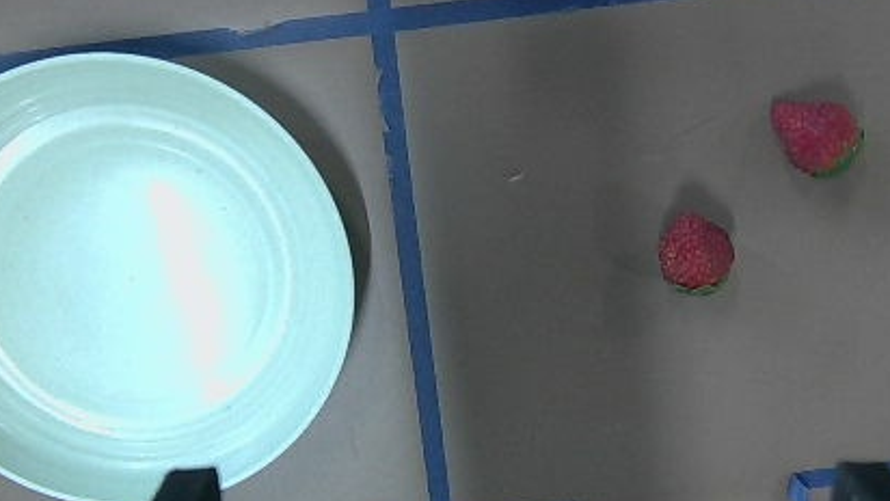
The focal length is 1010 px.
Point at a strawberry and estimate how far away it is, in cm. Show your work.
Pixel: (696, 249)
Edge pixels: (679, 288), (712, 222)
Size in the image = √((712 − 679)² + (288 − 222)²) = 74 px
Physical size ≈ 3.1 cm
Depth = focal length × physical size / size in the image = 1010 × 3.1 / 74 = 42.3 cm
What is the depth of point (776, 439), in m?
0.48
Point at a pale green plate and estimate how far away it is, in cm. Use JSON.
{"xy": [115, 260], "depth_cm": 43.9}
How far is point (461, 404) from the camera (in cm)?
46.8
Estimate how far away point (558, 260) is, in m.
0.45
